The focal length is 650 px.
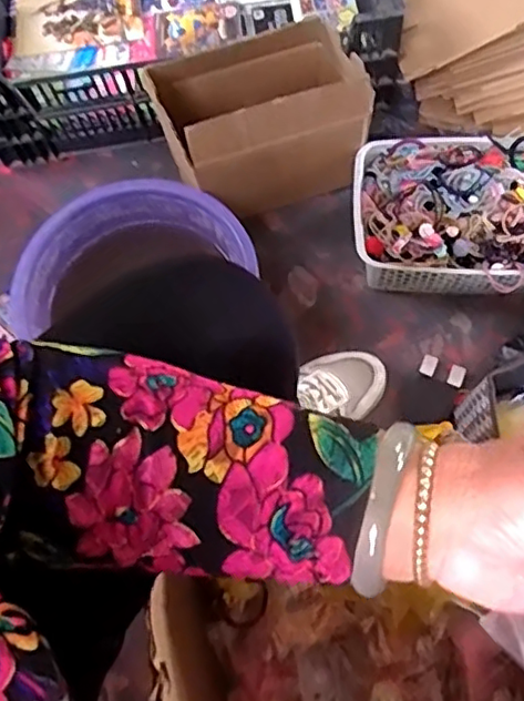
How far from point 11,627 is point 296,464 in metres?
0.132

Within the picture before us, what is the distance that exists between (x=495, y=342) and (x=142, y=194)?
19.62 inches

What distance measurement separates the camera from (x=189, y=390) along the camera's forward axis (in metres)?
0.305

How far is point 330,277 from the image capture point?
891mm

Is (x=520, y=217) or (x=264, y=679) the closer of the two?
(x=264, y=679)

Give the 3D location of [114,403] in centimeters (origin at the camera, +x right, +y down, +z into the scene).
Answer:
(-6.6, 2.3, 29.7)

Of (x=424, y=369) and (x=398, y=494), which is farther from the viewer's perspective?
(x=424, y=369)

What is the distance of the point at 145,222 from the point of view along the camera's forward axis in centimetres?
88.0

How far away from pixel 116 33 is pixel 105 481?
894mm

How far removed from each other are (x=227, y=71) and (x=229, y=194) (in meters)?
0.157

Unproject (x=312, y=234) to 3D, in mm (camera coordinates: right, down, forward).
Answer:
(72, -164, 907)

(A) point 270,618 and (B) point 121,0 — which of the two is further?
(B) point 121,0

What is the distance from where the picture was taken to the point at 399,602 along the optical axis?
0.661m

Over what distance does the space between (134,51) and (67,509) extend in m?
0.866

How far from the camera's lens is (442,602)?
654mm

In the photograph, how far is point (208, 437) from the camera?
287 millimetres

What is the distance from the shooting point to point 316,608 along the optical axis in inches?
26.67

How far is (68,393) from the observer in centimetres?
29.5

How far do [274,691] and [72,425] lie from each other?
0.482m

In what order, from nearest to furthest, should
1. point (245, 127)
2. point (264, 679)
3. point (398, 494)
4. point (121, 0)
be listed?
point (398, 494), point (264, 679), point (245, 127), point (121, 0)

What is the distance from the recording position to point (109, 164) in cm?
99.5

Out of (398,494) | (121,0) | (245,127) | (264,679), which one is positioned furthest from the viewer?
(121,0)

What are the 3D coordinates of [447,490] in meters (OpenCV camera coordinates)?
(0.075, 0.056, 0.266)
